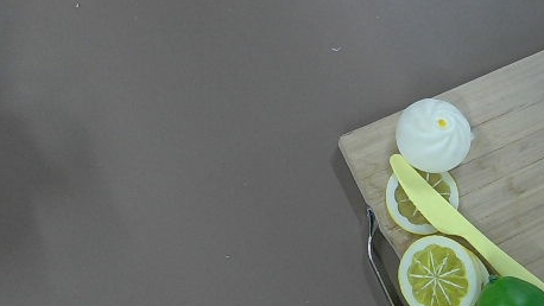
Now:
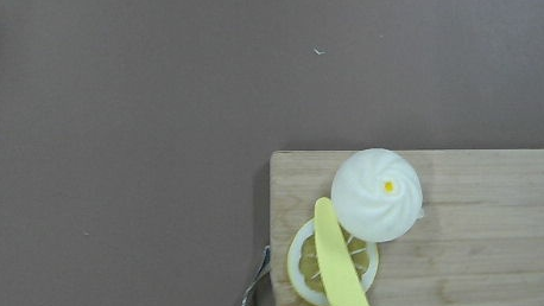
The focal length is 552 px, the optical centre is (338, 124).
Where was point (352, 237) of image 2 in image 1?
[428, 174]
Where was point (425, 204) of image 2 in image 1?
[472, 128]
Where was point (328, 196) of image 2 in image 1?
[397, 152]
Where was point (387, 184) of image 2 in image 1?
[440, 121]
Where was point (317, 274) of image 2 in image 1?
[416, 211]
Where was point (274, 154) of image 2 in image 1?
[341, 138]
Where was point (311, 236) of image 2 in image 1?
[398, 186]
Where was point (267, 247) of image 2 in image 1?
[369, 208]
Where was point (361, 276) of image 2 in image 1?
[449, 200]
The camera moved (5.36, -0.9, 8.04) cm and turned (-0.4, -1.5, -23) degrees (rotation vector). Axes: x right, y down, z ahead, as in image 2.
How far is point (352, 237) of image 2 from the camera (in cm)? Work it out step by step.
Same point in image 1: (428, 174)
Lens distortion: small
Without the rotation = (428, 174) rotated by (0.4, 1.5, 23) degrees = (416, 205)
Shift in x = 416 - 352 = 64 px
Pixels from centre = 416 - 338 = 78 px
Depth = (focal length · move right - pixels from centre · move ahead) / shift = (552 · 5.36 - 78 · 8.04) / 64 = (2958.72 - 627.12) / 64 = 2331.6 / 64 = 36.4 cm
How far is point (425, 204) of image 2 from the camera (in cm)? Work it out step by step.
Same point in image 1: (472, 128)
Lens distortion: small
Without the rotation = (472, 128) rotated by (0.4, 1.5, 23) degrees = (475, 179)
Shift in x = 475 - 425 = 50 px
Pixels from centre = 475 - 338 = 137 px
Depth = (focal length · move right - pixels from centre · move ahead) / shift = (552 · 5.36 - 137 · 8.04) / 50 = (2958.72 - 1101.48) / 50 = 1857.24 / 50 = 37.1 cm
